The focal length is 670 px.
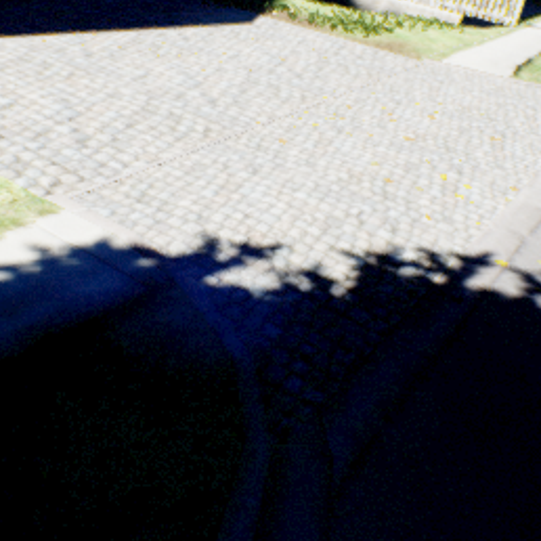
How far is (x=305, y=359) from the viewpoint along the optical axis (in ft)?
16.1

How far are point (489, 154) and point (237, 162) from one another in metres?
3.73

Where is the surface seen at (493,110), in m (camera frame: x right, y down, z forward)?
(3.71, -2.73, 11.17)

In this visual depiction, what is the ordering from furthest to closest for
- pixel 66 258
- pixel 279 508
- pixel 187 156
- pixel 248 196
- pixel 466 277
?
pixel 187 156 → pixel 248 196 → pixel 466 277 → pixel 66 258 → pixel 279 508

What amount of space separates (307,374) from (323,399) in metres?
0.24

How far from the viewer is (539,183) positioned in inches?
340

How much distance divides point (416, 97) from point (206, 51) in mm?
3771

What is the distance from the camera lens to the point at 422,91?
11.6 metres

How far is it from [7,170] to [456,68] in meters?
9.97

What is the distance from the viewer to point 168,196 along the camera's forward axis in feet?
21.5

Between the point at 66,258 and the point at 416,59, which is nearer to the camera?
the point at 66,258

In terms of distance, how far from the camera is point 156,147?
24.9 feet

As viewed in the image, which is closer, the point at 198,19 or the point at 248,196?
the point at 248,196

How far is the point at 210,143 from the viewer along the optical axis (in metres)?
7.95

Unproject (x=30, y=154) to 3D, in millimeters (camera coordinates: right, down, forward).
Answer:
(-2553, -1250, 6871)

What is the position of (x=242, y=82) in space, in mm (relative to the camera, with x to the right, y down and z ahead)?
(-451, -3011, 10324)

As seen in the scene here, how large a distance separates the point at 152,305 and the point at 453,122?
682 cm

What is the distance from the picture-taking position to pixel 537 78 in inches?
537

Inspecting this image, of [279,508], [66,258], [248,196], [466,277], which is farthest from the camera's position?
[248,196]

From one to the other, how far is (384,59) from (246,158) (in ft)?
22.5

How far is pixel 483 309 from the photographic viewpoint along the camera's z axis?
590 cm

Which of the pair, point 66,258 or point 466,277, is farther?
point 466,277

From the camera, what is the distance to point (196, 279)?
5.40 metres
